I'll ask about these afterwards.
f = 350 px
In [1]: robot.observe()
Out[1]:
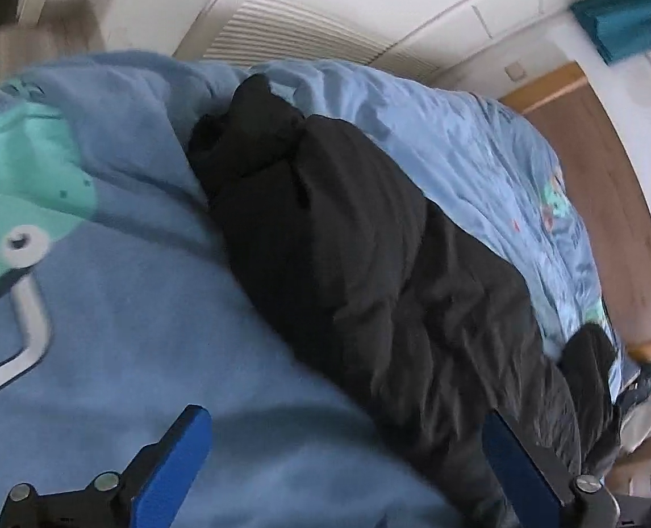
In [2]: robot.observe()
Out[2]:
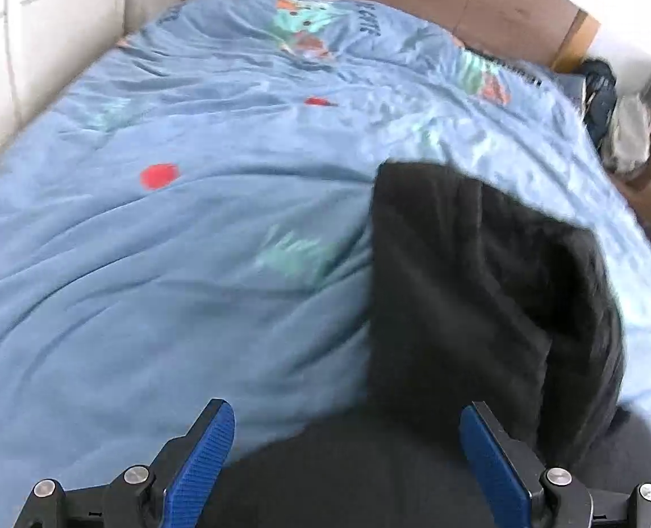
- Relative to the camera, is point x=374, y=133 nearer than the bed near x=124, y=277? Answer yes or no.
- no
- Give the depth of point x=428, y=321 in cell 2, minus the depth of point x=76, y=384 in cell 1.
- 10.4 cm
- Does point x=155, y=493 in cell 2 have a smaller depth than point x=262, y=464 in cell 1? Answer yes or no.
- yes
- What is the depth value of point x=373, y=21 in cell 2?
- around 83.5 cm
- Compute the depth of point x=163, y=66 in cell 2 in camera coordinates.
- around 57.3 cm
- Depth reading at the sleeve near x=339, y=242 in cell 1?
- around 15.9 cm
